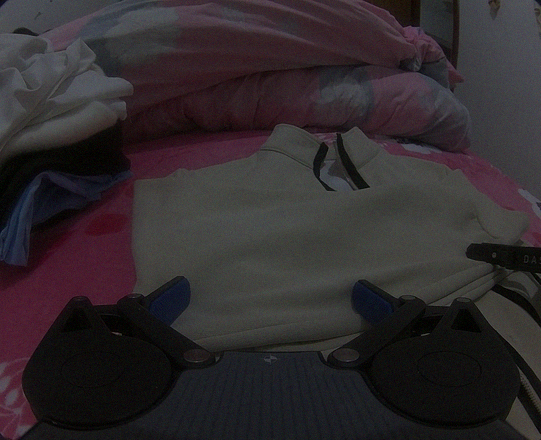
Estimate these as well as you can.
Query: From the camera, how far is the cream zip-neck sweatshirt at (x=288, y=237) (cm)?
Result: The camera is 16.2 centimeters from the cream zip-neck sweatshirt at (x=288, y=237).
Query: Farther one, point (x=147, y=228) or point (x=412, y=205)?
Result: I think point (x=412, y=205).
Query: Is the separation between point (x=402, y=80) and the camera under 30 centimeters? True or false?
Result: False
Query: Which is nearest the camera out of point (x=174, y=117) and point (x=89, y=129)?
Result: Pretty sure it's point (x=89, y=129).
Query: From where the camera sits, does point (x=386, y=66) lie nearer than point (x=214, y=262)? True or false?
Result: False
